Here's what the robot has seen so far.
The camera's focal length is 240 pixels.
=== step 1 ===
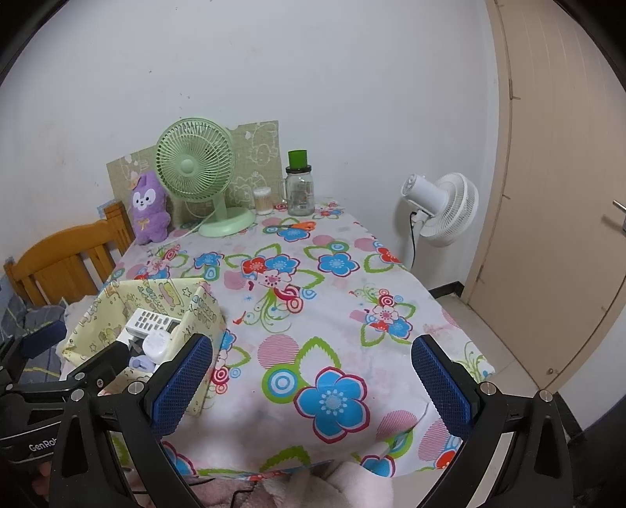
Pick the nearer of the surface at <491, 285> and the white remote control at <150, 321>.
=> white remote control at <150, 321>
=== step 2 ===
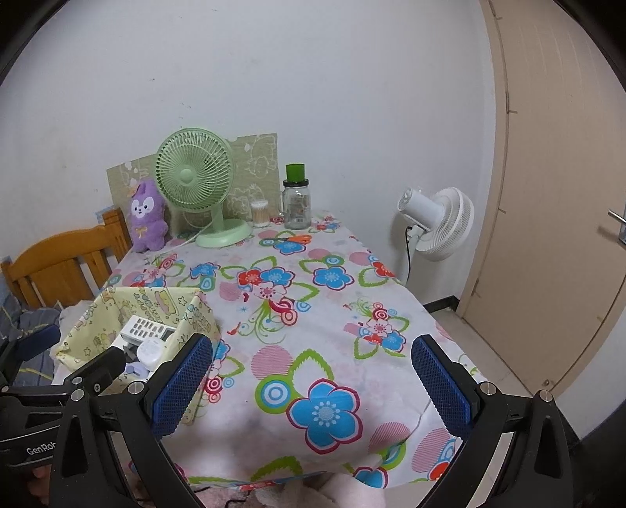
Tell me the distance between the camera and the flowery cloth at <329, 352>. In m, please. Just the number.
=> 0.320
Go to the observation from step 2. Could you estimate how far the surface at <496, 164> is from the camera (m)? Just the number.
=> 0.843
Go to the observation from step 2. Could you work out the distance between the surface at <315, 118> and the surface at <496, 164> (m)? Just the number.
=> 0.915
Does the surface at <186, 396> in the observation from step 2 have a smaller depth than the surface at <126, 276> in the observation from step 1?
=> Yep.
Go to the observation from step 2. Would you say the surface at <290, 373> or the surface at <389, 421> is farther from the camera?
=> surface at <290, 373>
